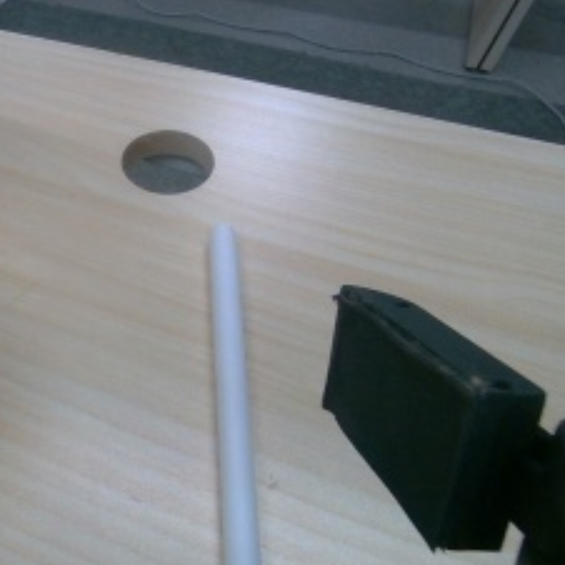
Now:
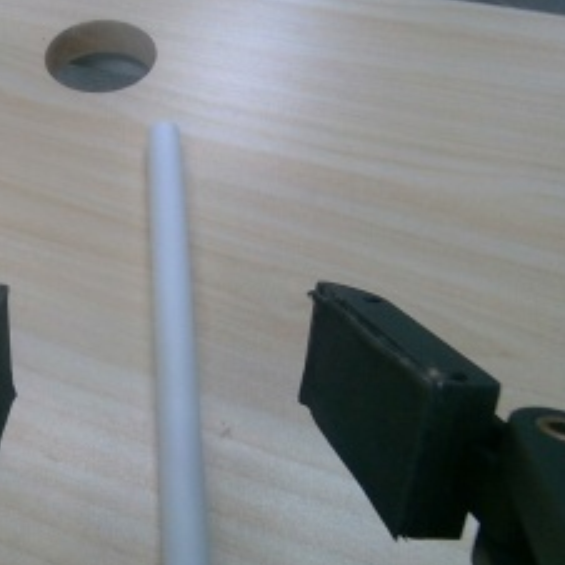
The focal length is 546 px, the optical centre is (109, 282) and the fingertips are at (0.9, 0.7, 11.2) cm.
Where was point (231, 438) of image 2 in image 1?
[277, 490]
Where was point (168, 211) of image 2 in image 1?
[227, 300]
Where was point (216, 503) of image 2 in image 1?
[265, 541]
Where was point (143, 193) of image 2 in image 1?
[205, 282]
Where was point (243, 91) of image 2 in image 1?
[286, 198]
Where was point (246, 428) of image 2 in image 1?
[290, 482]
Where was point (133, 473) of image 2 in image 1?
[200, 515]
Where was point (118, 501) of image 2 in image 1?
[188, 537]
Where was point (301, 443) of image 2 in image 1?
[336, 498]
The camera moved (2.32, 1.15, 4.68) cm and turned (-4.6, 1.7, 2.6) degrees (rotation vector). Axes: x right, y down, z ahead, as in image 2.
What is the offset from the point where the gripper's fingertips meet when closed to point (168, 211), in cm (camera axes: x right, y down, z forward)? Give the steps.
In image 1: (227, 300)
Lens distortion: small
Corrected for the turn = (227, 300) rotated by (4.6, -1.7, -2.6) degrees = (210, 251)
Disparity in x = 210 − 168 = 42 px
Pixels from centre = 210 − 109 = 101 px
Depth = (focal length × move right − pixels from centre × move ahead) / disparity = (546 × 2.32 − 101 × 4.68) / 42 = (1266.72 − 472.68) / 42 = 794.04 / 42 = 18.9 cm
Right of the camera = (x − centre x) × depth / focal length = (168 − 109) × 18.9 / 546 = 2.0 cm
Down from the camera = (y − centre y) × depth / focal length = (211 − 282) × 18.9 / 546 = -2.5 cm
From the fingertips = (right, down, depth) − fingertips = (2.0, -2.5, 18.9) − (0.9, 0.7, 11.2) = (1.1, -3.2, 7.7) cm
Is that point where the fingertips would close? no
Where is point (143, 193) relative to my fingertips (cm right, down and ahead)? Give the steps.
In image 1: (205, 282)
Lens distortion: small
Corrected for the turn = (205, 282) rotated by (4.6, -1.7, -2.6) degrees = (188, 234)
Disparity in x = 188 − 143 = 45 px
Pixels from centre = 188 − 109 = 79 px
Depth = (focal length × move right − pixels from centre × move ahead) / disparity = (546 × 2.32 − 79 × 4.68) / 45 = (1266.72 − 369.72) / 45 = 897 / 45 = 19.9 cm
Right of the camera = (x − centre x) × depth / focal length = (143 − 109) × 19.9 / 546 = 1.2 cm
Down from the camera = (y − centre y) × depth / focal length = (193 − 282) × 19.9 / 546 = -3.2 cm
From the fingertips = (right, down, depth) − fingertips = (1.2, -3.2, 19.9) − (0.9, 0.7, 11.2) = (0.3, -3.9, 8.7) cm
Is that point where the fingertips would close? no
